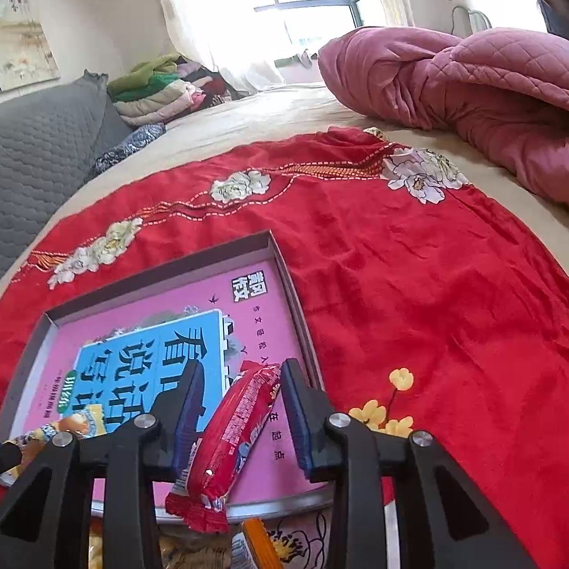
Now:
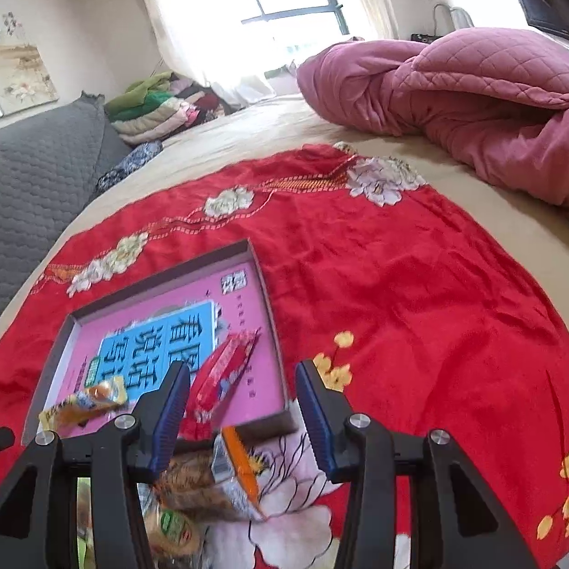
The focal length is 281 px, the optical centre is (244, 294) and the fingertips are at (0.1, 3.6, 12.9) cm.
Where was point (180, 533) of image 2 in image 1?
out of view
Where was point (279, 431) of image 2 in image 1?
[318, 507]
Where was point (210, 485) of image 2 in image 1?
out of view
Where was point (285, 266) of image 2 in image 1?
[319, 270]
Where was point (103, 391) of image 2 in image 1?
[77, 427]
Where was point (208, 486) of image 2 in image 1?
out of view
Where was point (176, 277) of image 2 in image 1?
[174, 274]
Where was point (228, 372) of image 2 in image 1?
[249, 430]
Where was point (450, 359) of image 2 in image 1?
[526, 407]
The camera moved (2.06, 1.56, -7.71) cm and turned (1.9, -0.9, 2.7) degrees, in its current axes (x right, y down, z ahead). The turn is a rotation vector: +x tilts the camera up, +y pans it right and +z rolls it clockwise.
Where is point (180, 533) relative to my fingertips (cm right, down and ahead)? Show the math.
In image 1: out of view, so can't triangulate
Estimated depth ≈ 12.6 cm
Right of the camera ≈ -4.0 cm
Down from the camera ≈ 15.0 cm
From the fingertips = (right, down, depth) - fingertips = (-4.0, 15.0, 12.6) - (0.1, 3.6, 12.9) = (-4.1, 11.4, -0.3) cm
Between the fingers? no
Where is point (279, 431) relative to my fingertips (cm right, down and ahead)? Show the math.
In image 1: (318, 507)
Lens distortion: too large to triangulate
Estimated depth ≈ 18.2 cm
Right of the camera ≈ 2.5 cm
Down from the camera ≈ 9.7 cm
From the fingertips = (right, down, depth) - fingertips = (2.5, 9.7, 18.2) - (0.1, 3.6, 12.9) = (2.4, 6.1, 5.3) cm
Between the fingers? no
